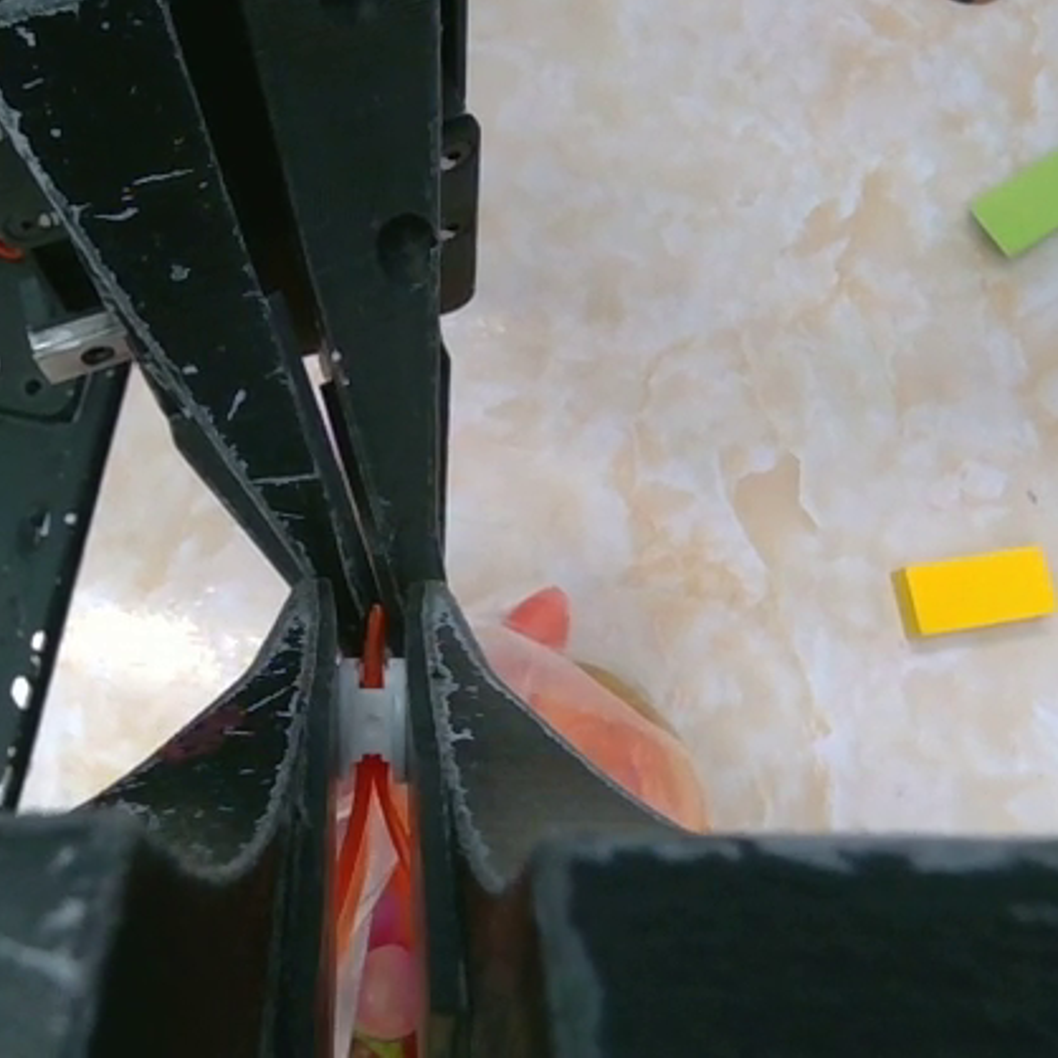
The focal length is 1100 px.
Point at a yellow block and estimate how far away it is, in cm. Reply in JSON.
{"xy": [973, 591], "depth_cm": 38.2}
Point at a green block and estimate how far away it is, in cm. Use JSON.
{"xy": [1054, 191], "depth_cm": 41.4}
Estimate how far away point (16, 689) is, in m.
0.39
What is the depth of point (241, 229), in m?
0.14
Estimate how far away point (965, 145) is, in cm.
43.5
